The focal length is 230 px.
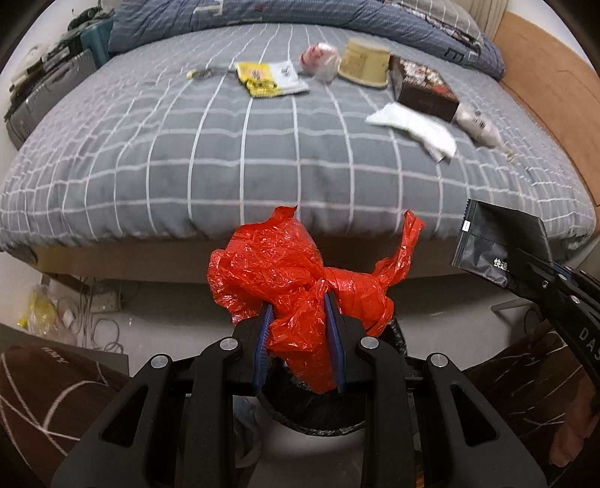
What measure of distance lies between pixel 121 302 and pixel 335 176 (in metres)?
0.777

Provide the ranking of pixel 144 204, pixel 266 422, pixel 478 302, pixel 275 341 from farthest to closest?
pixel 478 302, pixel 266 422, pixel 144 204, pixel 275 341

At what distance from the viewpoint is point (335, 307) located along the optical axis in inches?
4.03

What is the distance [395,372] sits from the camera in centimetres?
6.0

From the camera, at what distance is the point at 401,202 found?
0.199 m

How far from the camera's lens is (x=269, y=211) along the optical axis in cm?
19.4

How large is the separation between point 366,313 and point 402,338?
311 millimetres

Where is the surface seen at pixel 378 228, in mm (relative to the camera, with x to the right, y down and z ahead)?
(78, -18, 211)

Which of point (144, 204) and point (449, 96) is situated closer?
point (144, 204)

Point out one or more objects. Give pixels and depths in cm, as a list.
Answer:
- crumpled red plastic bag (300, 277): 11.4 cm

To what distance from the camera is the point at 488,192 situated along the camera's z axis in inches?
8.21

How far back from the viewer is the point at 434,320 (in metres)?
0.636

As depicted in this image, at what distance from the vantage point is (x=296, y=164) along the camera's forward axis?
19.0cm

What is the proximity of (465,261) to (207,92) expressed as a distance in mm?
319

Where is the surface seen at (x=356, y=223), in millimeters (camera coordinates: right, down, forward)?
(54, -22, 206)

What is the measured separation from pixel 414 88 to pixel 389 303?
0.930ft

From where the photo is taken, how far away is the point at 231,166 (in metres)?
0.185

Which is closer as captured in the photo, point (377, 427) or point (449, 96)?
point (377, 427)
